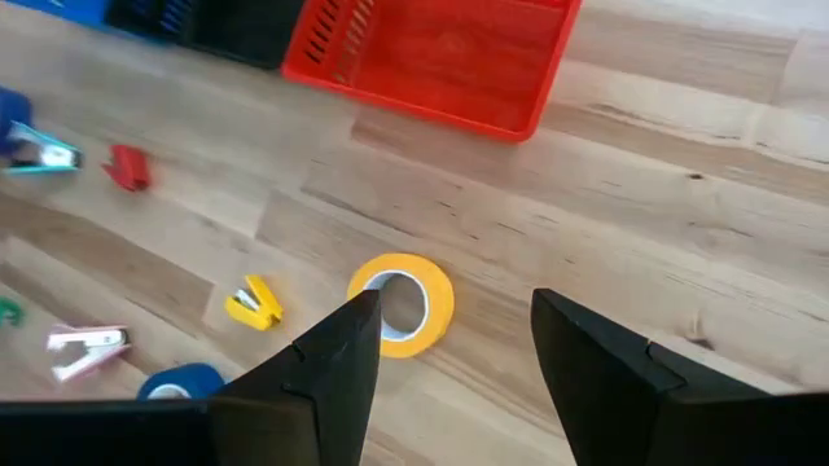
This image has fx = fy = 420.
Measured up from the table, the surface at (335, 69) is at 2.4 centimetres.
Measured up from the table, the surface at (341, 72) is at 1.7 centimetres.
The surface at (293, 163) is 0.0 centimetres above the table.
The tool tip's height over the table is 15.0 centimetres.
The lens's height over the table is 25.9 centimetres.
